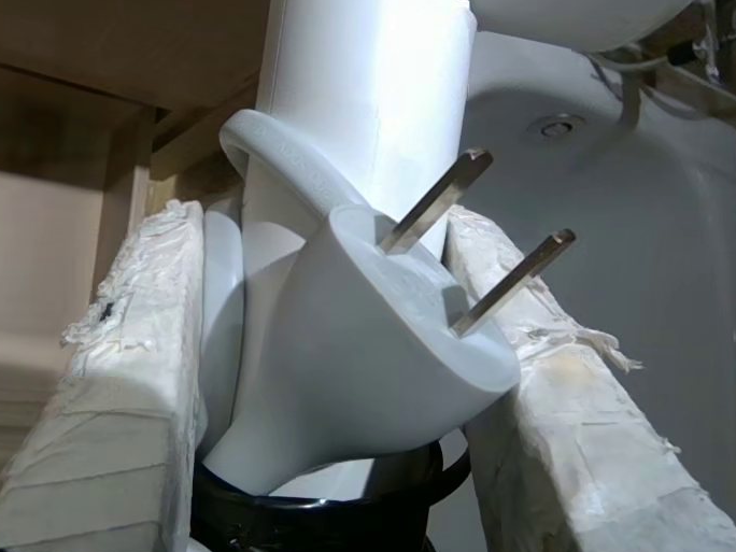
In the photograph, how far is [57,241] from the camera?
77.2 centimetres

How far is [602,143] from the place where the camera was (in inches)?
38.00

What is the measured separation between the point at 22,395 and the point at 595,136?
78.4 centimetres

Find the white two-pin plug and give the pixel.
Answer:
(380, 339)

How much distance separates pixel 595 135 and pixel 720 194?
22.8 cm

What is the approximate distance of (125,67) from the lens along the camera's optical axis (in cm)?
59.7

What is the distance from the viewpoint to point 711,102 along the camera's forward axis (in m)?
1.049

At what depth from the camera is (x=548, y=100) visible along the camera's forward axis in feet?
2.873

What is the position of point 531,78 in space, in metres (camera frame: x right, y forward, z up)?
(0.186, 0.846, 0.233)

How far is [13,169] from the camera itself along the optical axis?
0.746 meters

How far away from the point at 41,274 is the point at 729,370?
2.931 ft

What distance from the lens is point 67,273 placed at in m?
0.777

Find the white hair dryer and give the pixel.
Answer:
(374,81)

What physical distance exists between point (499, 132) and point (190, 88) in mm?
446

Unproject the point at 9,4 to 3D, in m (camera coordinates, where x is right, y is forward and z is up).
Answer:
(-0.270, 0.483, 0.205)

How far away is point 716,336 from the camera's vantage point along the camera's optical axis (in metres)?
1.002
